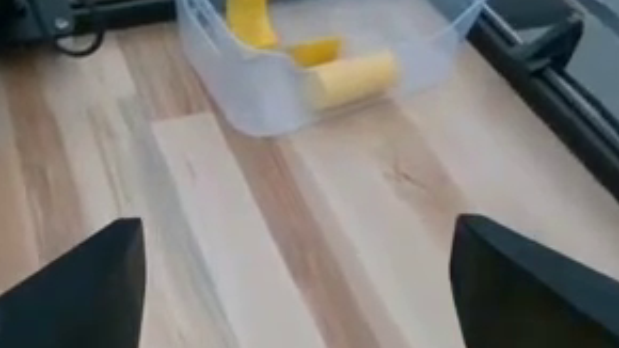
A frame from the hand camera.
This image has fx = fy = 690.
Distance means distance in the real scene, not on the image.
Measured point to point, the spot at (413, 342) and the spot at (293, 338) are 2.6 in apart.
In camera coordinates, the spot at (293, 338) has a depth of 14.8 in.
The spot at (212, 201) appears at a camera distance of 16.9 in.
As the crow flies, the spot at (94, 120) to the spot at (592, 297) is 16.7 in.
